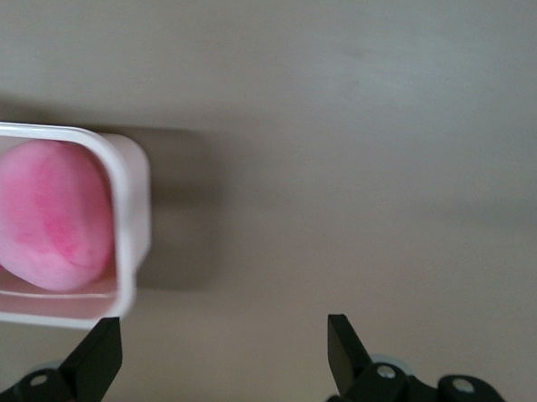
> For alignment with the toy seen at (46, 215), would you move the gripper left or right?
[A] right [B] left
[B]
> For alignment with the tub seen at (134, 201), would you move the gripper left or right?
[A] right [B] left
[B]
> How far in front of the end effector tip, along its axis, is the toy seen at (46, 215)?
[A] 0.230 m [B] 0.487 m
[A]
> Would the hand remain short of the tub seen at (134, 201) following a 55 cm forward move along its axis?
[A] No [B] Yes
[A]
